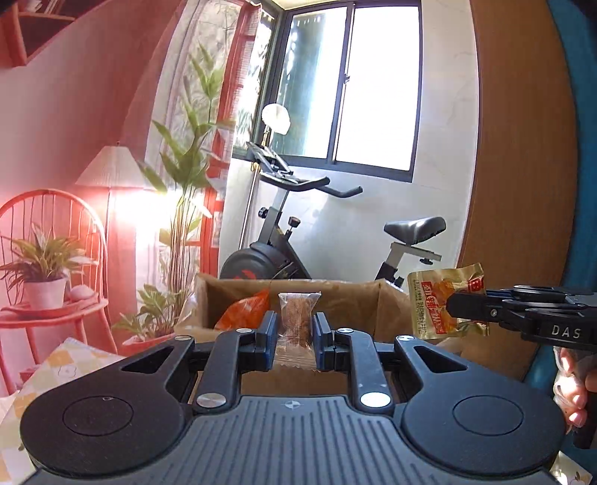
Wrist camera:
- farther from camera (the spot at 145,328 vs the spot at 206,331): spot at 145,328
- d(the spot at 233,338, the spot at 143,282) (centimeters): 92
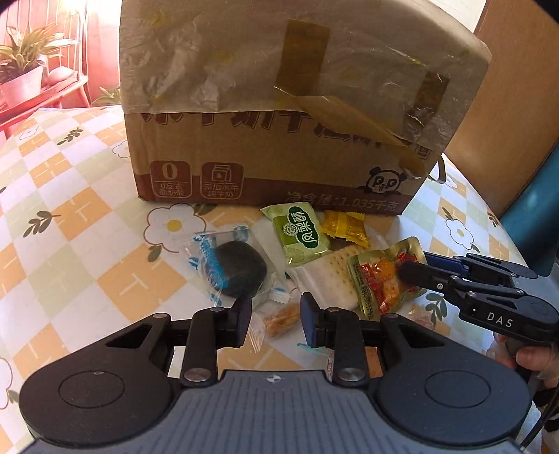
- farther from camera (the spot at 254,348 vs the spot at 403,312): spot at 403,312
- d(the spot at 91,332, the spot at 254,348) (centimeters): 12
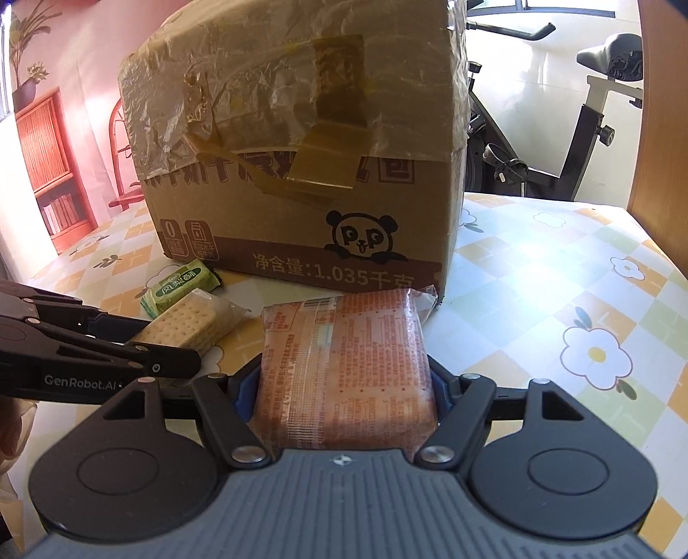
- farther from camera (the spot at 248,201 vs the spot at 366,181): spot at 248,201
- d(the spot at 366,181, the spot at 248,201) (centimeters): 9
